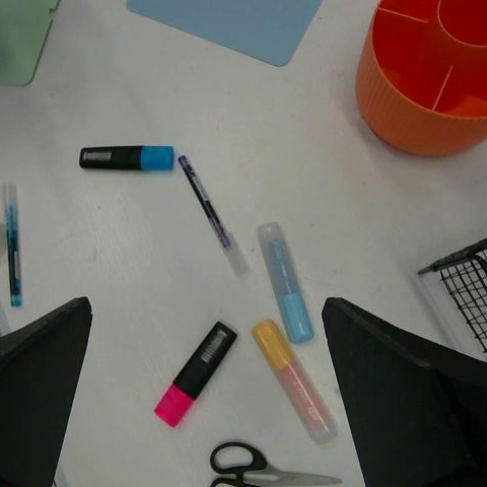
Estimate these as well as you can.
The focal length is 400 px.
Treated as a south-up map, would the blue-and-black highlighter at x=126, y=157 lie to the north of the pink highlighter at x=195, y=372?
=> No.
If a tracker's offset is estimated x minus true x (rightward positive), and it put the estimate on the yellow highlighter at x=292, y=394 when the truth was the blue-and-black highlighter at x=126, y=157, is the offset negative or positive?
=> Positive.
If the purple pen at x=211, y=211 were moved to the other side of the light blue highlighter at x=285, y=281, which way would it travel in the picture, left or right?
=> Right.
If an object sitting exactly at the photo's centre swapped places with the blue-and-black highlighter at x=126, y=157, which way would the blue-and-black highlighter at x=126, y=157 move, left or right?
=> Right.
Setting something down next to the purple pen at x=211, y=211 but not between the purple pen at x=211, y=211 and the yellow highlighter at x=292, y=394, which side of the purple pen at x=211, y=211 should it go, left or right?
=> Left.
